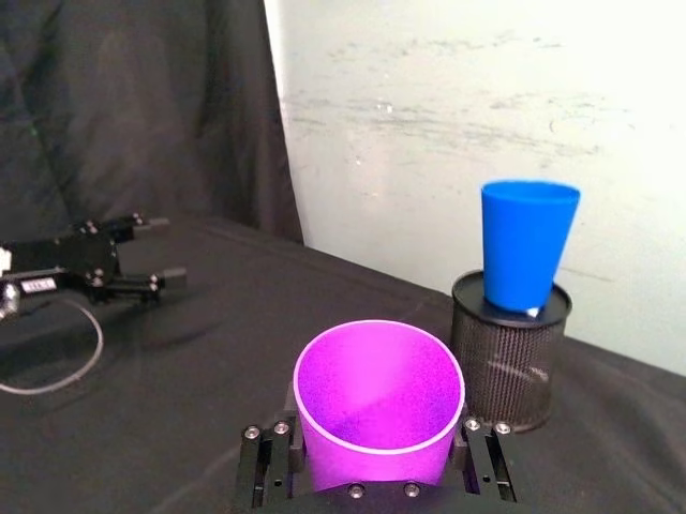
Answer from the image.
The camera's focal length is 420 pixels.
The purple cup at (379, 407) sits 168 mm from the camera.
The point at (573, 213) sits 267 mm from the camera.
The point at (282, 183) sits 1015 mm from the camera.
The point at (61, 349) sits 436 mm from the camera.
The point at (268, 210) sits 1019 mm from the camera.
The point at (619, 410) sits 331 mm from the camera.
